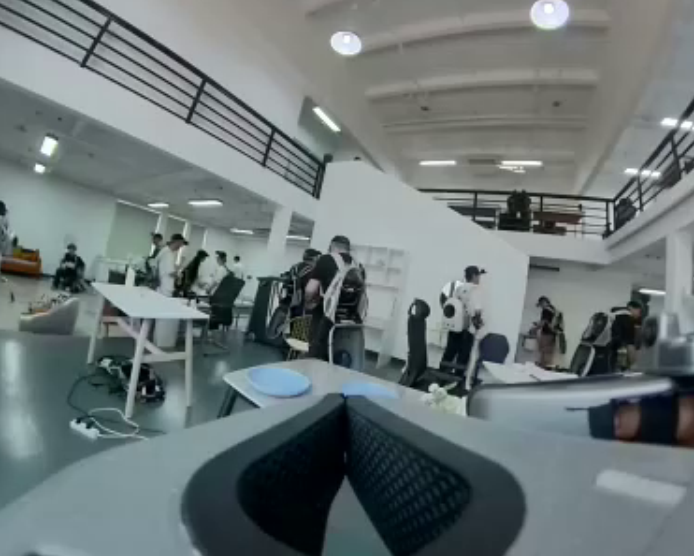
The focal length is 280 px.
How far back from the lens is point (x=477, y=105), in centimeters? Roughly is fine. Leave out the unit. 579
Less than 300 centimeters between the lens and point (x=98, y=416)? yes
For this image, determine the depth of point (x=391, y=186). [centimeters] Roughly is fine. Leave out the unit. 491
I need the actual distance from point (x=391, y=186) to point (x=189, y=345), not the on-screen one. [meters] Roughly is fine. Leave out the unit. 4.21
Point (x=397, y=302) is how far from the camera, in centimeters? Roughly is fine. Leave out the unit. 454
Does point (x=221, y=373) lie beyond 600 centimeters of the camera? no
